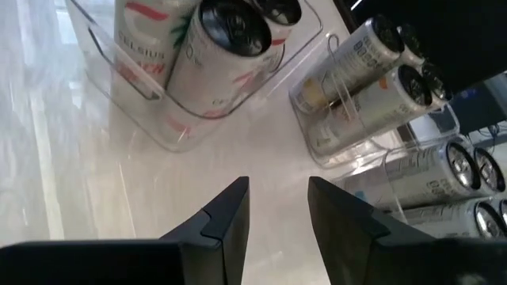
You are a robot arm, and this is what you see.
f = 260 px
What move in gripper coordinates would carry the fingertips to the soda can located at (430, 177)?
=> You'd move 0.171 m to the right, 0.072 m down and 0.141 m forward.
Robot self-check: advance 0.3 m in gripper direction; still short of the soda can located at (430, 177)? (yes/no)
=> no
